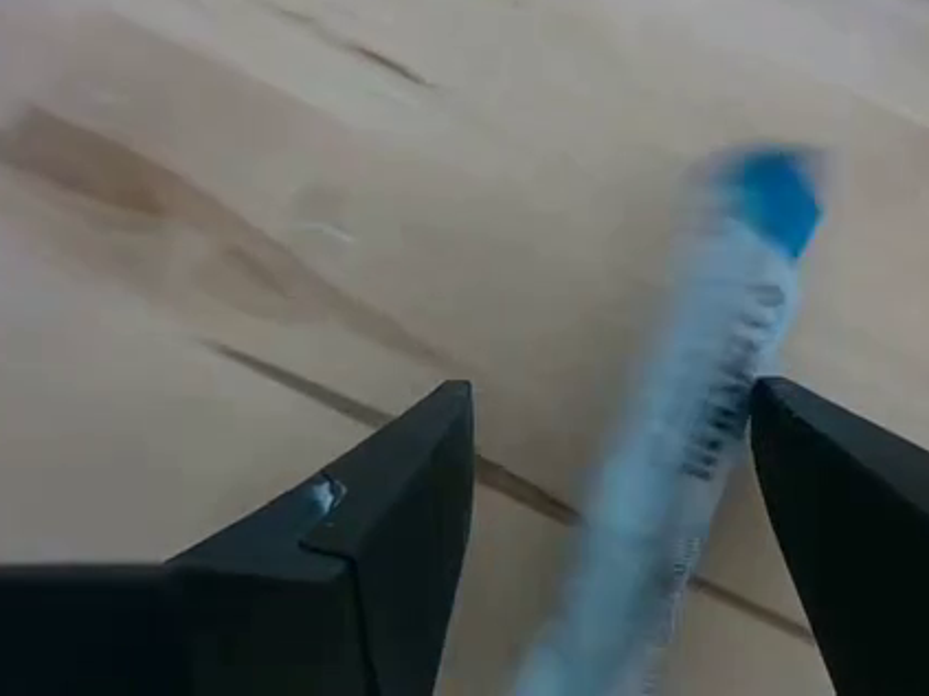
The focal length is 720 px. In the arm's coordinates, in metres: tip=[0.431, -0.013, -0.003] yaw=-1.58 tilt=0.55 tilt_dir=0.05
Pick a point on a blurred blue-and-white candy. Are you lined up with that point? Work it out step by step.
Blurred blue-and-white candy: at (712, 378)
Where the gripper would land: (637, 419)
Error right in the picture ≈ 0.012 m
Error up in the picture ≈ 0.006 m
Picture right, in the arm's axes = (cos(yaw), sin(yaw)) = (cos(-1.58), sin(-1.58)) = (-0.009, -1.000)
Picture up, in the arm's axes = (-sin(yaw), cos(yaw)) = (1.000, -0.009)
Move = error right × picture right + error up × picture up = 0.012 × (-0.009, -1.000) + 0.006 × (1.000, -0.009) = (0.006, -0.012) m
Goal = tip + move = (0.431, -0.013) + (0.006, -0.012) = (0.437, -0.025) m
Length of the move = √(0.006² + (-0.012)²) = 0.013 m
Lined up (within 0.02 m)? 0.013 < 0.02, so yes
